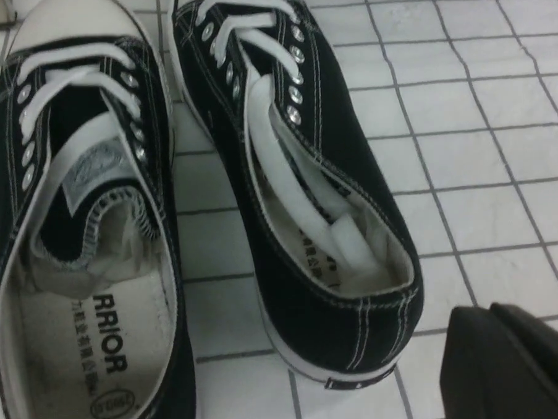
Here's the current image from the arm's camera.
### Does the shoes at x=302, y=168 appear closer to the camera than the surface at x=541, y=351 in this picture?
No

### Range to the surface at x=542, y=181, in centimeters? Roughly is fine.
Approximately 32 cm.

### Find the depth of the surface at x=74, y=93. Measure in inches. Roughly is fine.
9 in or so.

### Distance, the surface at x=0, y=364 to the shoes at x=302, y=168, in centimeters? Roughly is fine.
Around 13 cm.

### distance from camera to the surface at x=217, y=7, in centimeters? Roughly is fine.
I'd estimate 29 cm.

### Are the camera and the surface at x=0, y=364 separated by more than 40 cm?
No

